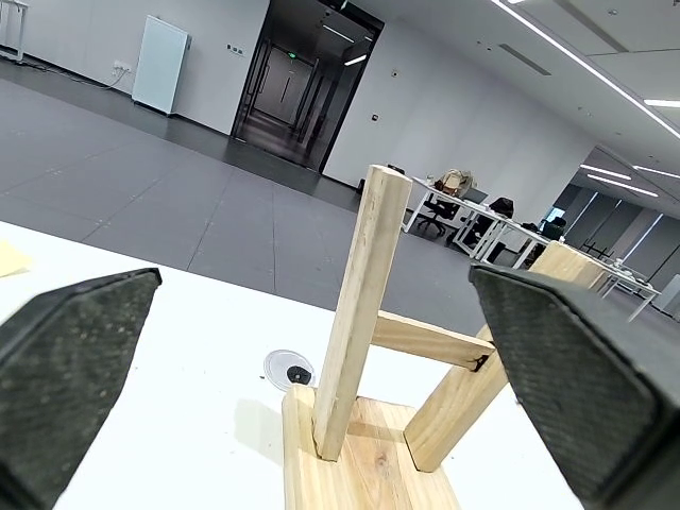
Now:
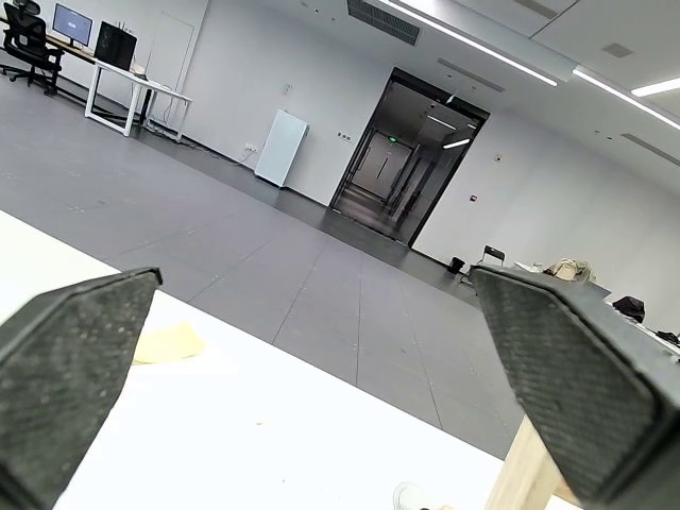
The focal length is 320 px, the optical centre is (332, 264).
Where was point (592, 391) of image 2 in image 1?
on the gripper
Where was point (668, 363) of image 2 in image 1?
on the gripper
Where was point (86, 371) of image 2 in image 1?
on the gripper
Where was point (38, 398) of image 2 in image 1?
on the gripper
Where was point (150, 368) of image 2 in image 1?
out of view
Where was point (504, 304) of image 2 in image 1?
on the gripper
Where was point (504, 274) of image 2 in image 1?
on the gripper
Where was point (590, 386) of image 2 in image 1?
on the gripper
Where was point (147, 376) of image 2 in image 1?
out of view
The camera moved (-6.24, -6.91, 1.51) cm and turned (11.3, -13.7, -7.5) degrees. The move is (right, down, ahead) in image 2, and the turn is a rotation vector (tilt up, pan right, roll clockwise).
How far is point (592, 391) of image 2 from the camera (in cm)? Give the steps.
In image 1: it moves with the camera, so can't triangulate
Depth ~ 5.5 cm
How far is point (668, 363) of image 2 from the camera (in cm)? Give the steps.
In image 1: it moves with the camera, so can't triangulate
Depth ~ 4.9 cm
